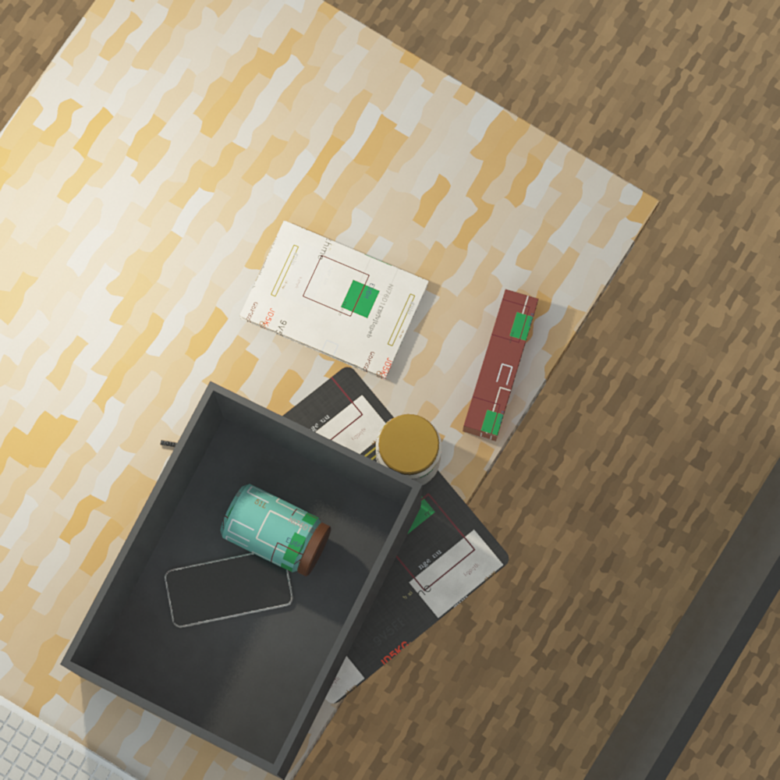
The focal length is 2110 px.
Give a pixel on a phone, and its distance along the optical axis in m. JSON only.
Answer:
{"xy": [226, 589], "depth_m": 2.772}

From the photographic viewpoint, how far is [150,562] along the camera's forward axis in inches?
109.77

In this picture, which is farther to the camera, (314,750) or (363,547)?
(314,750)

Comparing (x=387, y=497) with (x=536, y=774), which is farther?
(x=536, y=774)

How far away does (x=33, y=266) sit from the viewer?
288.3 cm

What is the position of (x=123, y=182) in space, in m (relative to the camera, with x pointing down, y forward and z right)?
(-0.286, 2.909, -0.368)

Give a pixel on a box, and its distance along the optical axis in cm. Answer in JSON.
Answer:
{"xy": [500, 365], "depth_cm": 281.2}

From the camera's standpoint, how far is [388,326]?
2846mm

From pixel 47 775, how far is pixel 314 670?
36.9cm

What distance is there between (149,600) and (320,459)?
292mm

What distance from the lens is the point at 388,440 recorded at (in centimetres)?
272.7

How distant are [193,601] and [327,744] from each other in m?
0.816

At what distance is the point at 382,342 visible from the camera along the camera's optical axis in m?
2.841

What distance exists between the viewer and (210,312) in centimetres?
286.7

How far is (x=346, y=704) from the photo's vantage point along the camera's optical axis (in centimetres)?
352.1

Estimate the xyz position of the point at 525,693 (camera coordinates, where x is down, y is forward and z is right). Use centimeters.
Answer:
(50.7, 352.4, 22.6)

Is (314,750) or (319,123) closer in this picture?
(319,123)

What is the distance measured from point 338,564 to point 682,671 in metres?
0.478

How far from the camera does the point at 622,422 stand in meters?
3.627
